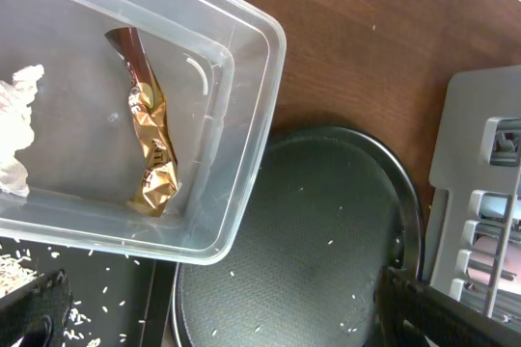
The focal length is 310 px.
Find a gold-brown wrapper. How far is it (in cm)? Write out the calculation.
Position in the image: (157, 189)
Opposite edges: (131, 27), (157, 216)
Apparent span = sqrt((157 - 131)**2 + (216 - 27)**2) = 191 px
Real span ~ 15.7 cm
Depth = focal length * real span / apparent span = 310 * 15.7 / 191 = 25.5 cm
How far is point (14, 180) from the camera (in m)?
0.238
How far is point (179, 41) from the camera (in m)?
0.299
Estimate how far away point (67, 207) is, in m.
0.257
